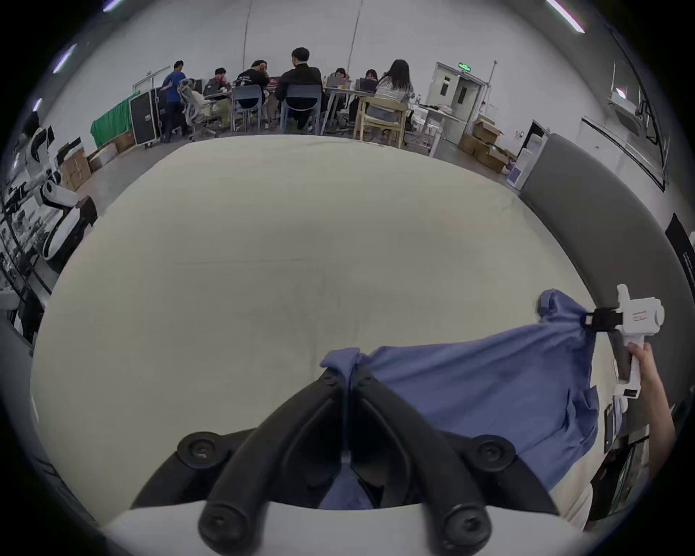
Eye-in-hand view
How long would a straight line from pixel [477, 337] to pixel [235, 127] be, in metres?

4.144

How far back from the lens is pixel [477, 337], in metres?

0.287

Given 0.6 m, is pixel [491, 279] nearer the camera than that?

yep

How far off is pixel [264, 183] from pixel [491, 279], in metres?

0.601

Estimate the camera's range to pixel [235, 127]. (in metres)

2.577

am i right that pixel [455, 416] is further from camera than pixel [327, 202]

nope

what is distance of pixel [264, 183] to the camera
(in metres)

0.481

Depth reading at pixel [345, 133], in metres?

2.856

